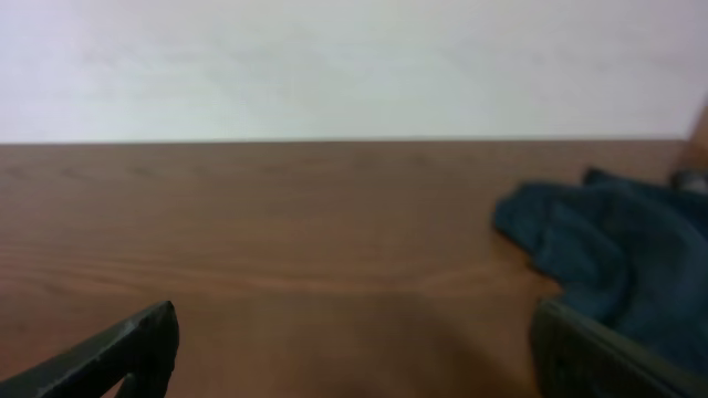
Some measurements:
Teleop check — nudging the hand 16 centimetres forward, would it still be short of the navy cloth located at <611, 232>? Write 1 for yes and 0 for no. Answer: 1
Tell me which way, left or right, the TCP should go for the navy cloth located at <611, 232>. Answer: Right
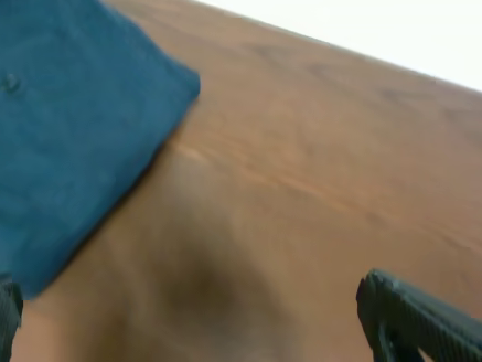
Teleop check — nudging the hand 11 centimetres forward, would it still be short of the navy cloth located at <13, 97>? Write 1 for yes and 0 for no. Answer: 1
Tell me which way, left or right, the TCP should go for the navy cloth located at <13, 97>. Answer: Left
